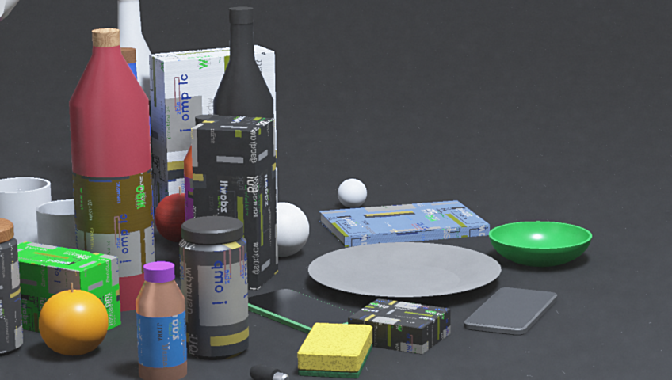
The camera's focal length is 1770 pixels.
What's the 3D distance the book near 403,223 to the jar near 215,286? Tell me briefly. 2 feet
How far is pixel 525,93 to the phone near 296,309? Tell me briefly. Straight line: 4 feet.
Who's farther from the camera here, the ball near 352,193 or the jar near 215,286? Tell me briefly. Farther: the ball
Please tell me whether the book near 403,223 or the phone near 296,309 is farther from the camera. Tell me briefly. The book, by depth.
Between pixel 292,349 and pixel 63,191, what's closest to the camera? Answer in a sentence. Pixel 292,349 is the nearer one.
